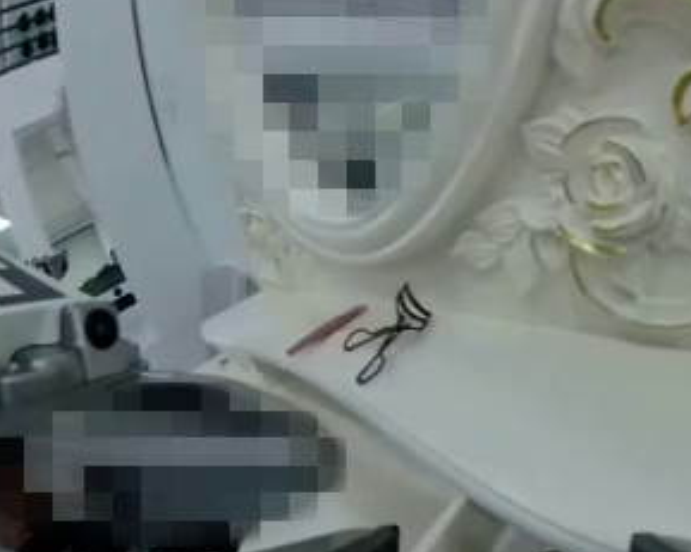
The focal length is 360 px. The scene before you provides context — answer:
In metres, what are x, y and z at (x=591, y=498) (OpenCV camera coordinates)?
(0.084, 0.082, 0.094)

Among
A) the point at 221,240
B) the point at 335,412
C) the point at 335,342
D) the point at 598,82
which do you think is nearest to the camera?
the point at 598,82

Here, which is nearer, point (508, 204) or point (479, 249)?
point (508, 204)

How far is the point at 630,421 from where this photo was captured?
115 mm

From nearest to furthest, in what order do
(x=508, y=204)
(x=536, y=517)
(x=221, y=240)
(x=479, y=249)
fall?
(x=536, y=517)
(x=508, y=204)
(x=479, y=249)
(x=221, y=240)

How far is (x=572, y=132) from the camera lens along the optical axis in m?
0.156

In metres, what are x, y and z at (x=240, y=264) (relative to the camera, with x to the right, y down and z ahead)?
(-0.244, -0.030, 0.914)

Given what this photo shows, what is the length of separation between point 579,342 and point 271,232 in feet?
1.450

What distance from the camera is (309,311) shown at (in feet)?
1.491

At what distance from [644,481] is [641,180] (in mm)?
134

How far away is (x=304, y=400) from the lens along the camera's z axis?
17.55 inches

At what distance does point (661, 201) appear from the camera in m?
0.119

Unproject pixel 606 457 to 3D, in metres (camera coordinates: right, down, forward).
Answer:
(0.100, 0.073, 0.106)

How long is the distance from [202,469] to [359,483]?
210 millimetres

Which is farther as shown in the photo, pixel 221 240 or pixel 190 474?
pixel 221 240

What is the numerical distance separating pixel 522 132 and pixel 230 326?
1.531ft

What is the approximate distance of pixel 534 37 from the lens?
6.13 inches

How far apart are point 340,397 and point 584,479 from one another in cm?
17.7

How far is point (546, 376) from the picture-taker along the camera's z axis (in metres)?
0.173

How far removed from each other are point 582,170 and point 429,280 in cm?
17.2

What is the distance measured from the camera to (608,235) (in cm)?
14.5

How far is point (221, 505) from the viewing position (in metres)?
0.107

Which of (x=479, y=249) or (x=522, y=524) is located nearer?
(x=522, y=524)
